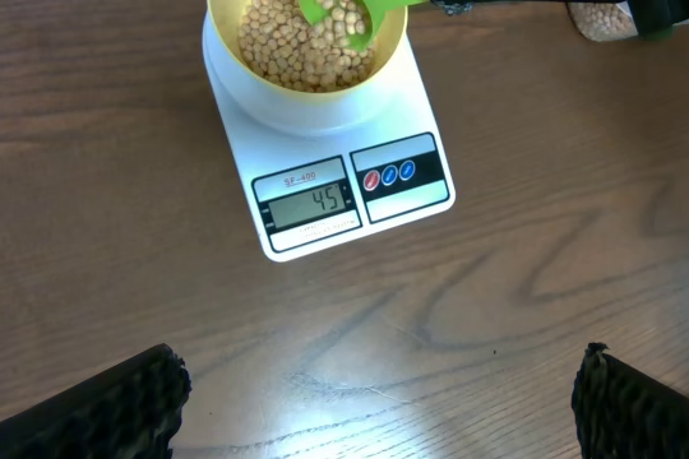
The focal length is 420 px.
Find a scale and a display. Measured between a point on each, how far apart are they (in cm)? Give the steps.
Scale: pixel (343, 184), depth ≈ 30.7 cm
Display: pixel (318, 202), depth ≈ 30.4 cm
Offset across the image ≈ 2.3 cm
Depth offset = 30.7 - 30.4 = 0.3 cm
Distance = √(offset across the image² + depth offset²) = √(2.3² + 0.3²) = 2.3 cm
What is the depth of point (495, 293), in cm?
34.3
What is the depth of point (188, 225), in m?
0.300
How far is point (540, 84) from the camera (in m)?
0.371
